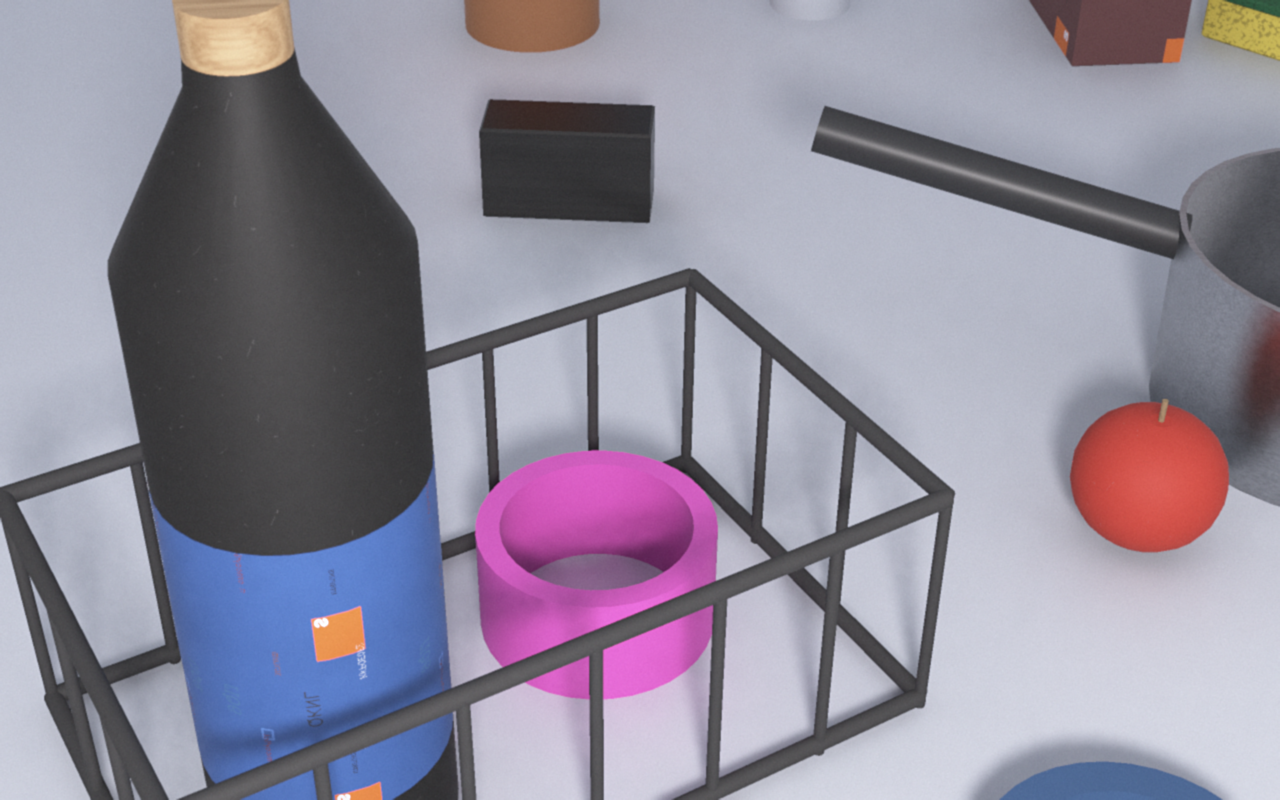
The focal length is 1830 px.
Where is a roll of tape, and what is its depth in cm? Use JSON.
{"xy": [594, 522], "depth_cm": 76.4}
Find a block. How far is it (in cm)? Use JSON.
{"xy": [567, 160], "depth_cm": 97.3}
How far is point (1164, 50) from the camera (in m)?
1.153
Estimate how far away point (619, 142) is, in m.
0.965
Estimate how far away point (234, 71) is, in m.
0.477
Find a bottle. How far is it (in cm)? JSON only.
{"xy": [285, 419], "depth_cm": 50.9}
